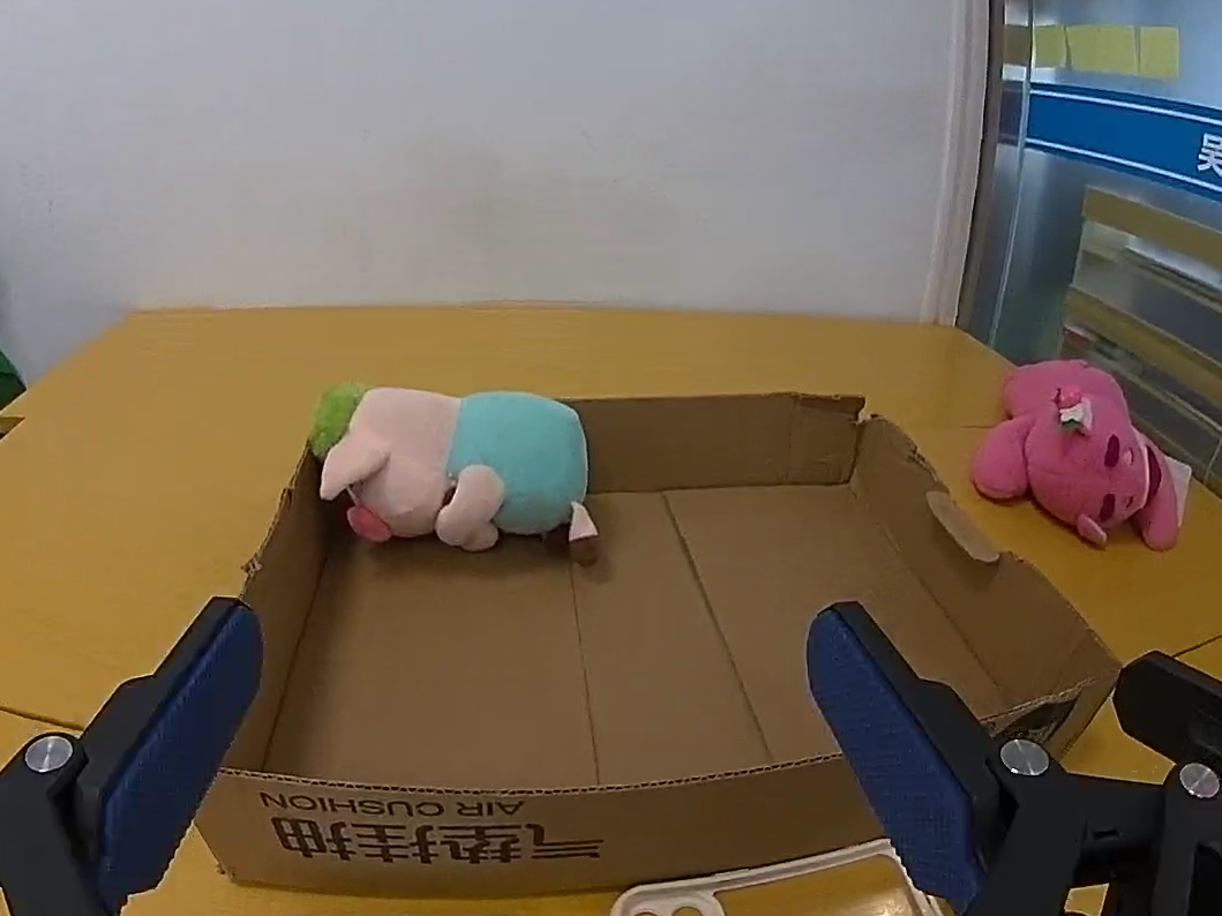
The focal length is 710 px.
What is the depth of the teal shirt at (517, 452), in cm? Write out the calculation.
True size ≈ 9.0 cm
Endpoints: (517, 392), (517, 532)
Size in the image = 532 − 392 = 140 px
Distance from the camera = focal length × true size ÷ size in the image = 710 × 9.0 ÷ 140 = 45.6 cm
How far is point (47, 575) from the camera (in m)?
0.417
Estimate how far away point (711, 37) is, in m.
0.882
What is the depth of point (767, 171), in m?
0.968
